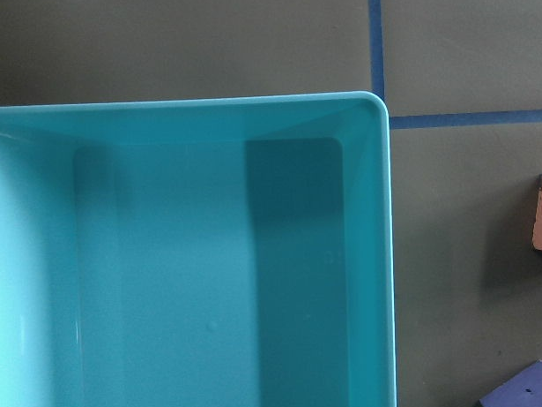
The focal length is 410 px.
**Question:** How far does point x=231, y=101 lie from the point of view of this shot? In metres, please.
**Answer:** About 0.229 m from the camera.

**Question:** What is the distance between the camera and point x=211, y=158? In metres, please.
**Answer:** 0.335 m from the camera.

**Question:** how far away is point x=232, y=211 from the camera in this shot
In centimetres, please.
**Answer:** Somewhere near 33.5 cm.

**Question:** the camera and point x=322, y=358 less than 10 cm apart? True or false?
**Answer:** false

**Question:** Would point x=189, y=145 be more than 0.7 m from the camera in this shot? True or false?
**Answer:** false

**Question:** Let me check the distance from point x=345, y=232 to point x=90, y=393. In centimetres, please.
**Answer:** I'd say 25.0 cm.

